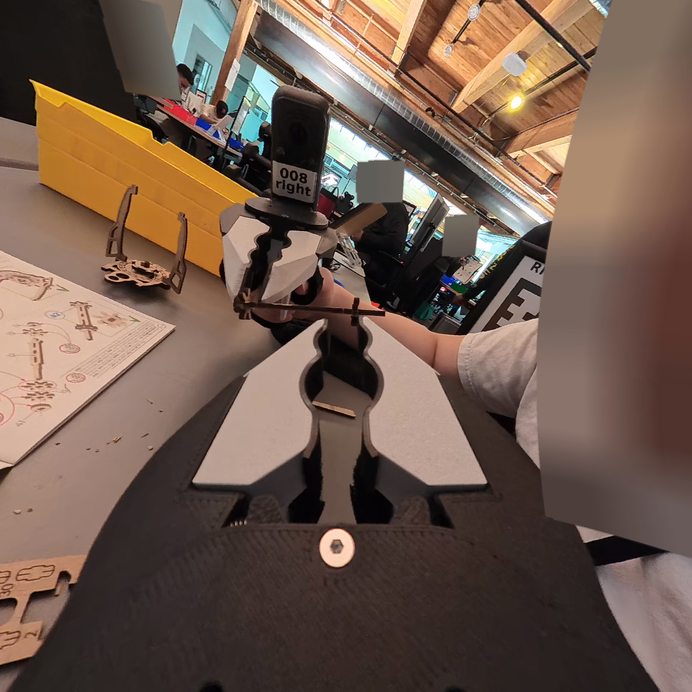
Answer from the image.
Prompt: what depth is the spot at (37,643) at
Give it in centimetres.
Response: 9.3 centimetres

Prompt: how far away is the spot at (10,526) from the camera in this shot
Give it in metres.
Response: 0.113 metres

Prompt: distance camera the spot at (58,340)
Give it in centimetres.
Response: 19.0 centimetres

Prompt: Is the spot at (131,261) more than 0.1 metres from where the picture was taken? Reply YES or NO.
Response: YES

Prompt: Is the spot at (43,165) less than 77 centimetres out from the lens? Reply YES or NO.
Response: YES

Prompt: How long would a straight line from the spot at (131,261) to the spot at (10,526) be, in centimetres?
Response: 25.1 centimetres

